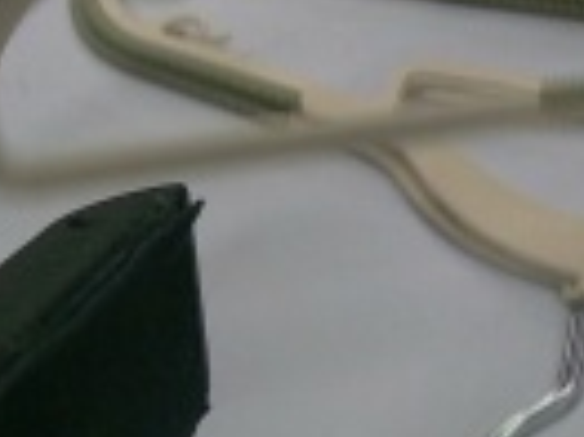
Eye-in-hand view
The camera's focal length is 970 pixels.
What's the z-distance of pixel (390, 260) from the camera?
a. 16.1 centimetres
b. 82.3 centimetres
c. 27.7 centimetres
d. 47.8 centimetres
c
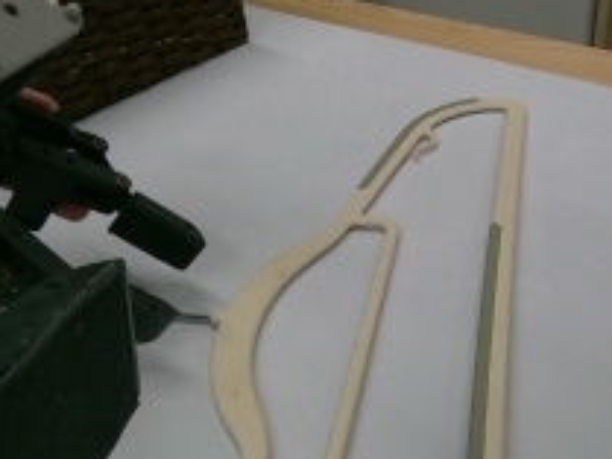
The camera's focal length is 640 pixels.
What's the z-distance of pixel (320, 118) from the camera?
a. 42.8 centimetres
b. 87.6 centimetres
a
